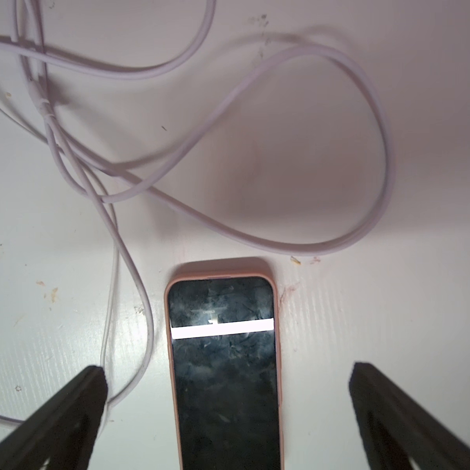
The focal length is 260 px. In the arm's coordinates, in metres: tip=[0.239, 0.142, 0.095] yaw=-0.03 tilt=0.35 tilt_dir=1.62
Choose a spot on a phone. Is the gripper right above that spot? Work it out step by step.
Phone: at (222, 331)
Spot straight below the gripper: (230, 300)
Offset right in the image ≈ -0.004 m
Offset up in the image ≈ -0.021 m
Image right, in the arm's axes = (cos(yaw), sin(yaw)) = (cos(-0.03), sin(-0.03)) = (1.000, -0.030)
Image up, in the arm's axes = (-sin(yaw), cos(yaw)) = (0.030, 1.000)
Move = offset right × image right + offset up × image up = -0.004 × (1.000, -0.030) + (-0.021) × (0.030, 1.000) = (-0.005, -0.021) m
Goal = tip + move = (0.239, 0.142) + (-0.005, -0.021) = (0.234, 0.121) m
Length of the move = √((-0.005)² + (-0.021)²) = 0.022 m
Lined up (within 0.02 m)? 0.022 ≥ 0.02, so no
